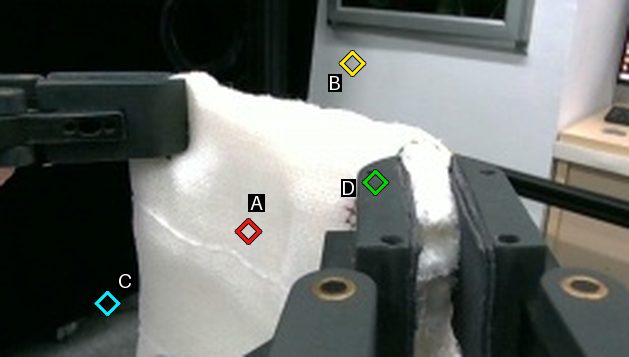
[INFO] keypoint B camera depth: 157 cm.
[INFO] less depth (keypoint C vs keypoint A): Keypoint A.
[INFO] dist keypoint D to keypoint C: 178 cm.
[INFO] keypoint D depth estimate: 10 cm.
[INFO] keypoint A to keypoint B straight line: 146 cm.
